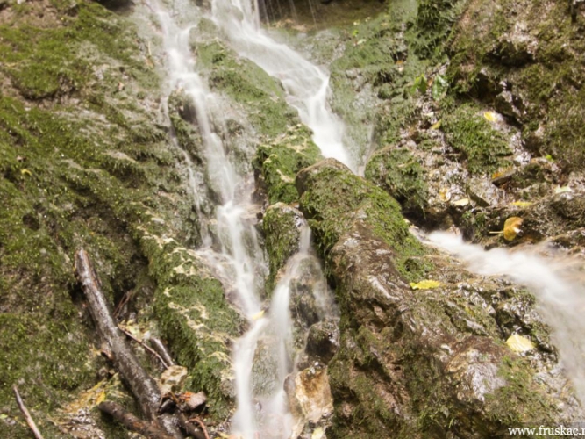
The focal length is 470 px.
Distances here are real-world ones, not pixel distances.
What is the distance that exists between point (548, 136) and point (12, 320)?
6.77m

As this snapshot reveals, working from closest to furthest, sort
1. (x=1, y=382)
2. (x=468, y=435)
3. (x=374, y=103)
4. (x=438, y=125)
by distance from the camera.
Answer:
(x=468, y=435) → (x=1, y=382) → (x=438, y=125) → (x=374, y=103)

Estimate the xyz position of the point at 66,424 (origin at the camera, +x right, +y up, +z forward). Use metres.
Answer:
(-2.37, -2.14, 4.79)

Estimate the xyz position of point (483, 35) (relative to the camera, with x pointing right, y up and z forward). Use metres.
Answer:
(2.80, 2.70, 7.10)

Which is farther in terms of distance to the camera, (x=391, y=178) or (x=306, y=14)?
(x=306, y=14)

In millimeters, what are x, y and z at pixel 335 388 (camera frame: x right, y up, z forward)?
(379, -1506, 4225)

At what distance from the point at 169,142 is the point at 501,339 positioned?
6348 millimetres

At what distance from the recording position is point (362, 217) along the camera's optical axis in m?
5.25

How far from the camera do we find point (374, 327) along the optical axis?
4.21 m

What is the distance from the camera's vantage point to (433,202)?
615 centimetres

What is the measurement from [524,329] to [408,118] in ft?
14.6

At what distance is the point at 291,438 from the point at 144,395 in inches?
66.8

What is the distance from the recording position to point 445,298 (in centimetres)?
399

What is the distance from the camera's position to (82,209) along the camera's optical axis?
6841 millimetres

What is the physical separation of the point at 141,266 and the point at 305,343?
2.98m

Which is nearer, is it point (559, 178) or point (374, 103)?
point (559, 178)

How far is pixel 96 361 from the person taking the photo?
5663 millimetres

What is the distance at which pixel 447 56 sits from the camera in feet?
25.7

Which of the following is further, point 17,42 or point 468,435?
point 17,42

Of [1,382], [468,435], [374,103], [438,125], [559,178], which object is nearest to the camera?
[468,435]

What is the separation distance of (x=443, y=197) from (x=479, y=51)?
250 centimetres

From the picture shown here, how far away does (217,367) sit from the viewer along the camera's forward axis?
5.50m

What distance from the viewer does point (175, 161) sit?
805cm
